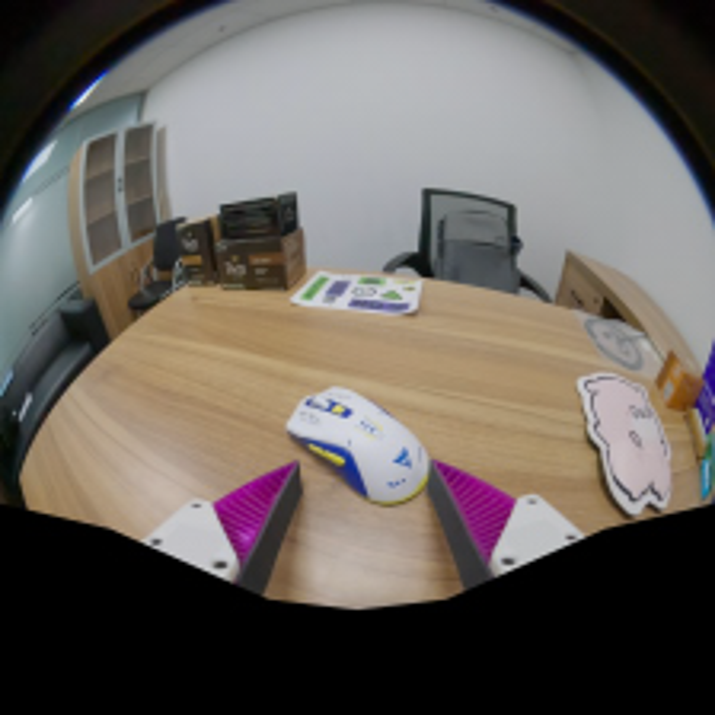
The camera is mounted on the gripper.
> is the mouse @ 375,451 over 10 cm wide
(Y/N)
N
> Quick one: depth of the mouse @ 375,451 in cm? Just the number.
18.8
